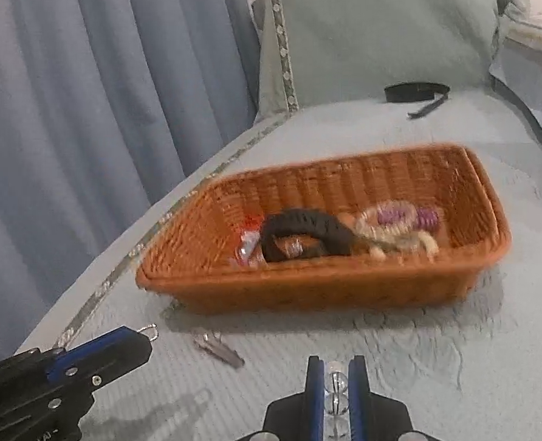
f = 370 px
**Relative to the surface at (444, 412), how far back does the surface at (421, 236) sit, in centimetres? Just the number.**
11.1

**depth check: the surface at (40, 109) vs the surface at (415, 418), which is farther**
surface at (40, 109)

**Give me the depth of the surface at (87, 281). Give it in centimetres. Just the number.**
50.3

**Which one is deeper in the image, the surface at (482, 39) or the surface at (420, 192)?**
surface at (482, 39)

